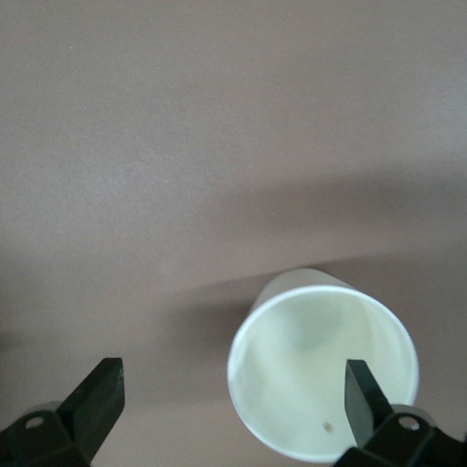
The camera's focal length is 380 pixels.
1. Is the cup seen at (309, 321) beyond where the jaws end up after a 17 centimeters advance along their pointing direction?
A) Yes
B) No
B) No
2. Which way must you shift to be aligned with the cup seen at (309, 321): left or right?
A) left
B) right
B) right
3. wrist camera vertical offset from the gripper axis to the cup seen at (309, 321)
up by 0.4 centimeters
